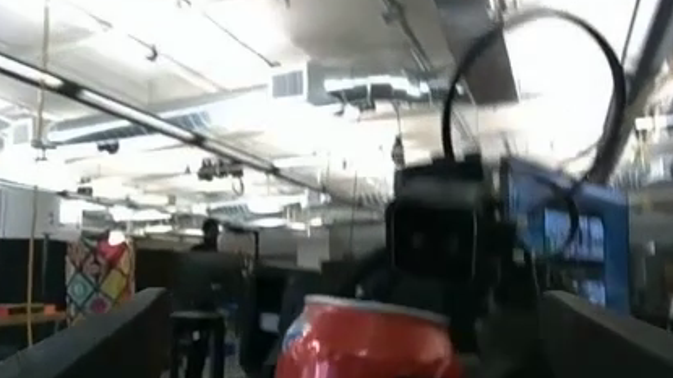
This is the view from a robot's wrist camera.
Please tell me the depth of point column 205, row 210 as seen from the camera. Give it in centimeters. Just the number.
569.9
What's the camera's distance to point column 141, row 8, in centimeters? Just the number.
358.7
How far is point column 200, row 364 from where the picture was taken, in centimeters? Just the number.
471.3
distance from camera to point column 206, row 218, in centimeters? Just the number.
564.0
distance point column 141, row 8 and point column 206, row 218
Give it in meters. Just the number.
2.573
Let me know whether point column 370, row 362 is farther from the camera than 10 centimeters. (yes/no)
Yes.
